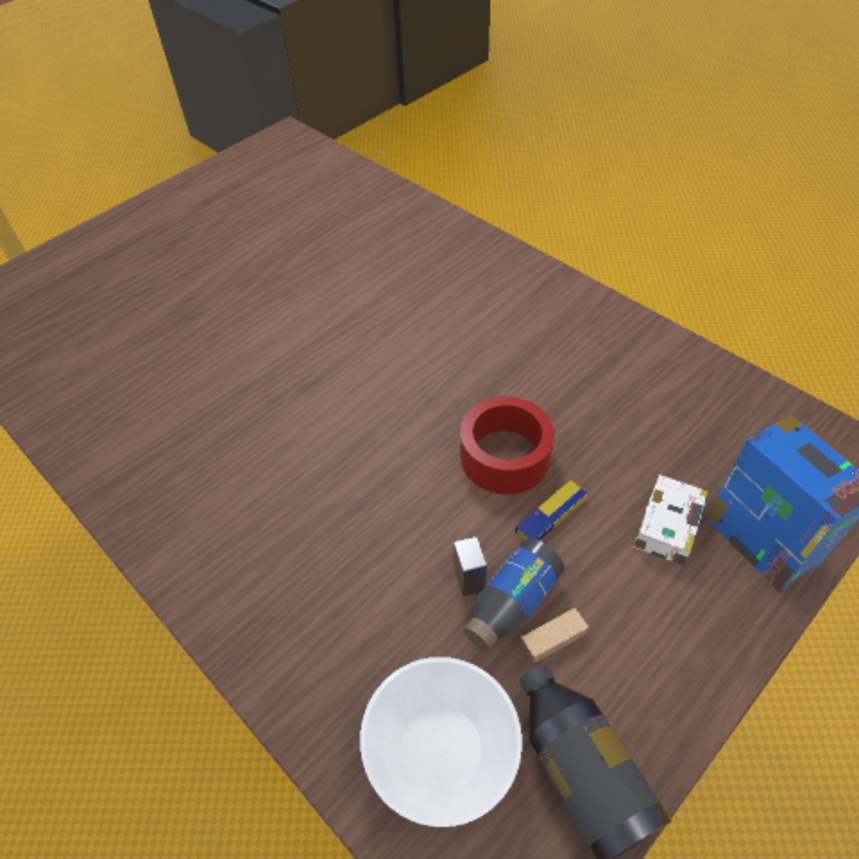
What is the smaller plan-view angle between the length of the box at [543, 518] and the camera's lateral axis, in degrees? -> 42
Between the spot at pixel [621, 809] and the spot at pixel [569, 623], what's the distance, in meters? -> 0.18
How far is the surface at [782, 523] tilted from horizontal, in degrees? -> 90
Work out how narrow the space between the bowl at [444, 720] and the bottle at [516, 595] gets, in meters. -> 0.03
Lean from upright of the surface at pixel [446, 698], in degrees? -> 40
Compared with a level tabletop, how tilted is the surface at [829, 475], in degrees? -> 0
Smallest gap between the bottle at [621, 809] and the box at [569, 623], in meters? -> 0.02
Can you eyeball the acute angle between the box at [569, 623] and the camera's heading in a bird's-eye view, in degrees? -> 64
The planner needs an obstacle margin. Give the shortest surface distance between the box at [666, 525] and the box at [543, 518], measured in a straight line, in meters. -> 0.06
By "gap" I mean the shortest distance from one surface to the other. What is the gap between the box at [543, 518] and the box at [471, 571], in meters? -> 0.06
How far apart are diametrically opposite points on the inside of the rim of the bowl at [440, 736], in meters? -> 0.13
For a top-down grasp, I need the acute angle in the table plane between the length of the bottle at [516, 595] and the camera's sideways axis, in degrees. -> 51
